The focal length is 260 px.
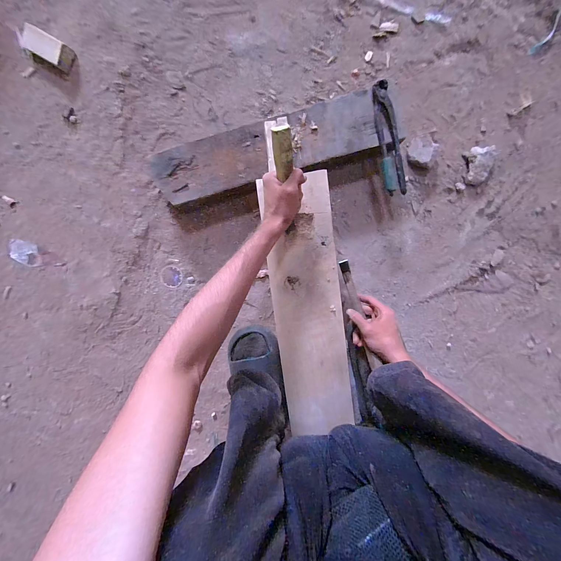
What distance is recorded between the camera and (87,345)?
0.65m

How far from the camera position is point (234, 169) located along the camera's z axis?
0.53 m

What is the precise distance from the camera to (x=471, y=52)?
560 millimetres

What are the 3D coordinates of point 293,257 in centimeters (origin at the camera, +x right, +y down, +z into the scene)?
(2.5, -4.5, 50.2)

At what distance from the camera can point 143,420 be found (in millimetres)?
224

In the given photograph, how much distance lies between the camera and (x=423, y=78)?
571 millimetres

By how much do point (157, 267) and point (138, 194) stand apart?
17.2cm

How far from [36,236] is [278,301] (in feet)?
1.95

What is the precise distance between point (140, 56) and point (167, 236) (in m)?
0.38

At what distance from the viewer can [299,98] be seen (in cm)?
57.6

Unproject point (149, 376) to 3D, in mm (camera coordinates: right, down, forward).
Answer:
(-132, 97, 261)

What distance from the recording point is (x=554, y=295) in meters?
0.61

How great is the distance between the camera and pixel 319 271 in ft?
1.66

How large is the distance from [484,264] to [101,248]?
90.3cm

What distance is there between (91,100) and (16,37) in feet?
0.70

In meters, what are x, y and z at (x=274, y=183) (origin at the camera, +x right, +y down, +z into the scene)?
(-0.011, -0.160, 0.424)

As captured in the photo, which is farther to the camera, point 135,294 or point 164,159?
point 135,294

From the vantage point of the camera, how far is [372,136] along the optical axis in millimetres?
521

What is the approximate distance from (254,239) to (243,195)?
257mm

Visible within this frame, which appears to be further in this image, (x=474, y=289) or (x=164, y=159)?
(x=474, y=289)

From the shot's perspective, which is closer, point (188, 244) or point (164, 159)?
point (164, 159)
